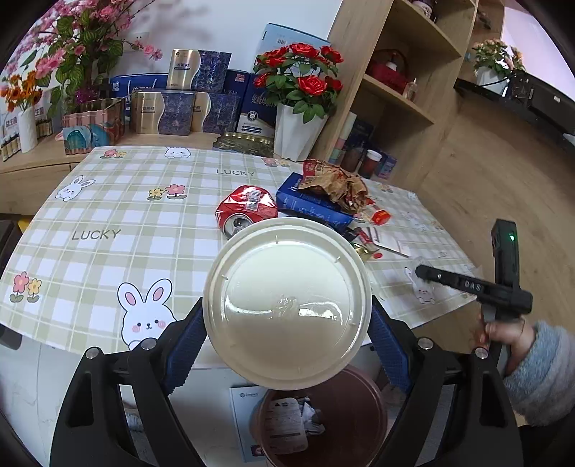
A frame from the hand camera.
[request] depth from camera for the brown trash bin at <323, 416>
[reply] 44.5 cm.
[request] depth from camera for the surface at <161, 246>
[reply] 28.2 cm.
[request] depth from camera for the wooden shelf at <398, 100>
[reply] 62.7 cm.
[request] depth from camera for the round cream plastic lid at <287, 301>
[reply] 12.1 cm.
